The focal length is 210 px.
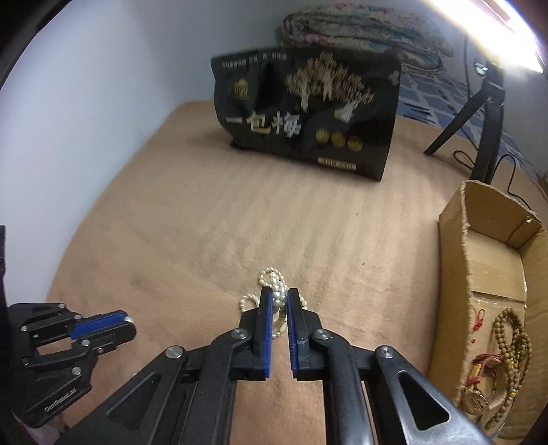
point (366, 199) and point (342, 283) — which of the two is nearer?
point (342, 283)

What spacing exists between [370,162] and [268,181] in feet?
0.407

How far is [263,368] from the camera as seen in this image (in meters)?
0.065

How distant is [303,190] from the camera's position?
23.4cm

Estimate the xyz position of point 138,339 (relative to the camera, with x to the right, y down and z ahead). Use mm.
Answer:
(-143, 106, 166)

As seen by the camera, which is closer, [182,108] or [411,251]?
[411,251]

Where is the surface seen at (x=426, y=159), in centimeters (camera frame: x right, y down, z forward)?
(22.5, -11.6, 24.0)

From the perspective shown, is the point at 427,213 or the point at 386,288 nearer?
the point at 386,288

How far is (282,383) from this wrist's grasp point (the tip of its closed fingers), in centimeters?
7.7

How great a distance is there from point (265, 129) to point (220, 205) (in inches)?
4.51

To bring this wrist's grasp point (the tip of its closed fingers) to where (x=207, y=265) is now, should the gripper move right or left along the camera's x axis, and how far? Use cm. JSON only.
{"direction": "left", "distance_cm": 7.0}

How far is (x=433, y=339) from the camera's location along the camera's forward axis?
0.417 ft

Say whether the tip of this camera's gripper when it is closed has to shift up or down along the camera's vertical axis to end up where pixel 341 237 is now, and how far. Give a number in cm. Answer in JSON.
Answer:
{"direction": "up", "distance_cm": 3.6}

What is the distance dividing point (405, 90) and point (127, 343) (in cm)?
83.0

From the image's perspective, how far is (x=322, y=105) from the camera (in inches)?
7.57

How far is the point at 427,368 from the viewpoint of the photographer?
0.376ft

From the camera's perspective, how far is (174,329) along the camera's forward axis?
0.169 m

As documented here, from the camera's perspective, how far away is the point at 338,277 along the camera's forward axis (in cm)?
17.5

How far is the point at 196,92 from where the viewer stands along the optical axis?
46.3cm

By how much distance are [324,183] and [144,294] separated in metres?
0.240

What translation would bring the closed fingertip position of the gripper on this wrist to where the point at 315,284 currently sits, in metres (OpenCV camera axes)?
(0.032, 0.004, 0.046)

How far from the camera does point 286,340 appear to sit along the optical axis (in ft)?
0.504

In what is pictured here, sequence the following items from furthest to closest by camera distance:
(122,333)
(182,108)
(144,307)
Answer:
(182,108)
(144,307)
(122,333)

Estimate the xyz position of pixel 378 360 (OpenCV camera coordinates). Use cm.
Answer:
(3.8, 4.6, 6.2)

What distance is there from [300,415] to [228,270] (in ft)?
0.477

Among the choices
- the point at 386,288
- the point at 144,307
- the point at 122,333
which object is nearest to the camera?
the point at 122,333

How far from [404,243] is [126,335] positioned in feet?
0.868
